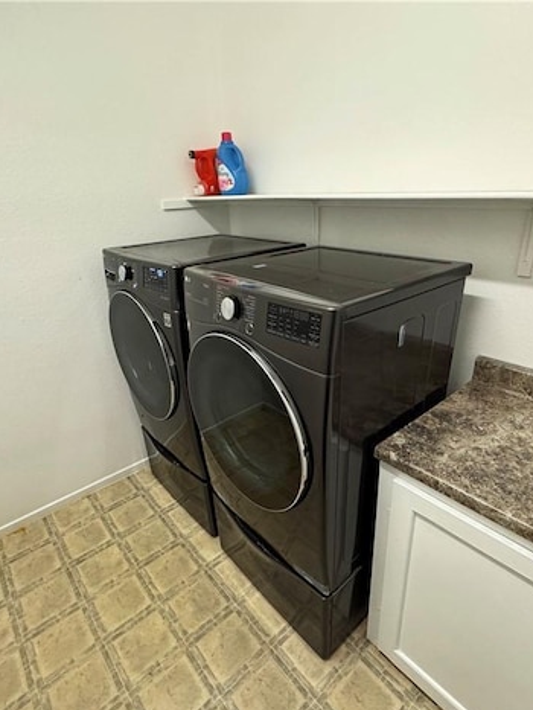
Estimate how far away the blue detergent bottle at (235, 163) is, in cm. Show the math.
Edges: (228, 131), (235, 195)
True size ≈ 29.7 cm
Apparent size = √((235 - 228)² + (195 - 131)²) = 64 px
Focal length ≈ 380 px
Depth = focal length · true size / apparent size = 380 · 29.7 / 64 = 176.3 cm
